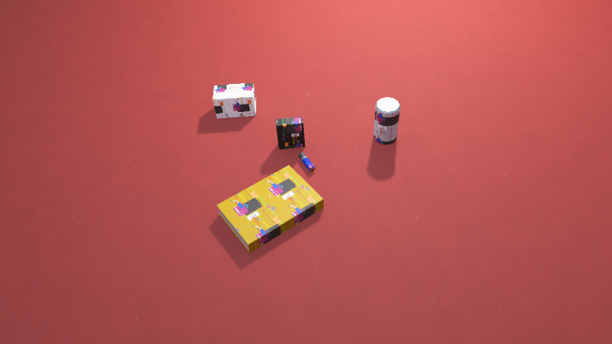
1. What depth does the camera see the can at 386,121 at?
(A) 1.3 m
(B) 2.5 m
A
2. Is the separation between the book at 269,207 and the camera under 0.6 m?
(A) No
(B) Yes
A
3. Which of point 239,90 and point 263,183 is at the front, depth-wise?
(A) point 239,90
(B) point 263,183
B
